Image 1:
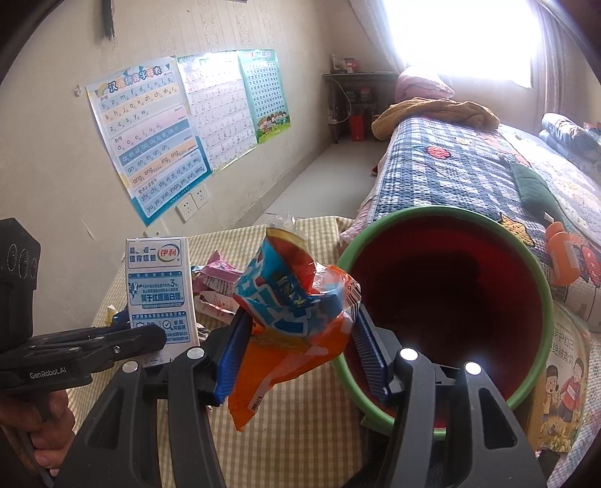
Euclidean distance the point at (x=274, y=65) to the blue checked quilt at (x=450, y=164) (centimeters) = 126.0
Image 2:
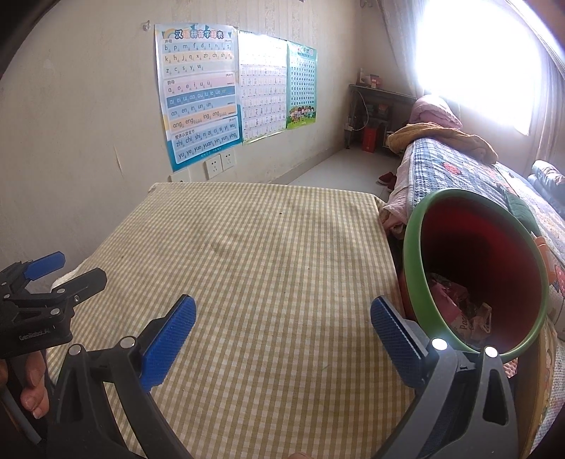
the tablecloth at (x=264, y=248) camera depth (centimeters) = 33.0
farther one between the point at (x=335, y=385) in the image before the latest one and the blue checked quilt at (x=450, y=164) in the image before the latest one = blue checked quilt at (x=450, y=164) in the image before the latest one
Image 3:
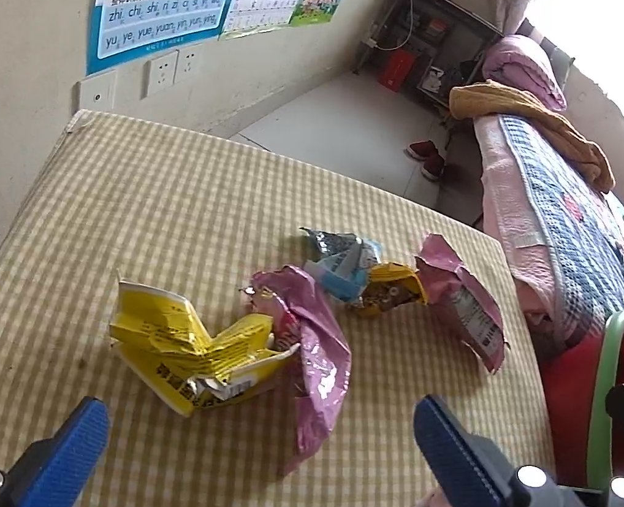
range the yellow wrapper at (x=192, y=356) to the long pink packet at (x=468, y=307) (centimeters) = 22.6
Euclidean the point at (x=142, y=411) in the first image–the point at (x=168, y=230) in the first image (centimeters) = 92.0
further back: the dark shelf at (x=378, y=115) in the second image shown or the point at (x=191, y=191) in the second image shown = dark shelf at (x=378, y=115) in the second image shown
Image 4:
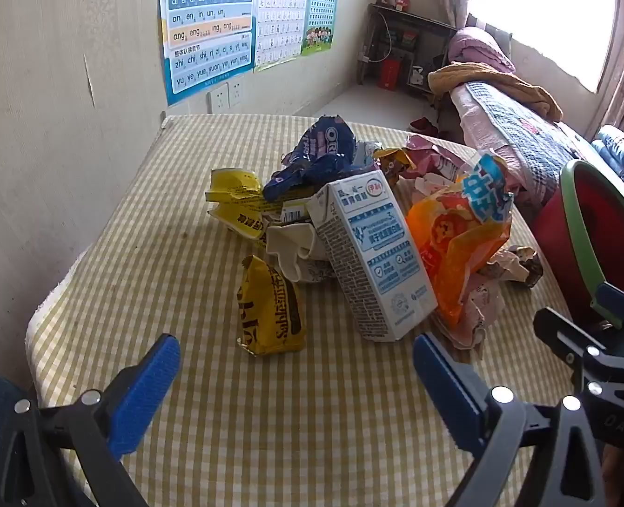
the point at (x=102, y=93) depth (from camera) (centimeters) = 37.6
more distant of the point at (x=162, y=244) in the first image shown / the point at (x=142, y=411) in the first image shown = point at (x=162, y=244) in the first image shown
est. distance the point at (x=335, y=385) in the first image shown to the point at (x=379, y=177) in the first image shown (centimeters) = 44.4
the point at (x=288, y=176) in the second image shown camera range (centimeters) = 144.3
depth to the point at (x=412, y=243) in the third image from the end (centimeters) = 20.2
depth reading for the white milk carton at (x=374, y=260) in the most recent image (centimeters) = 17.9
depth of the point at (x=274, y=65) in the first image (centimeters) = 109.5
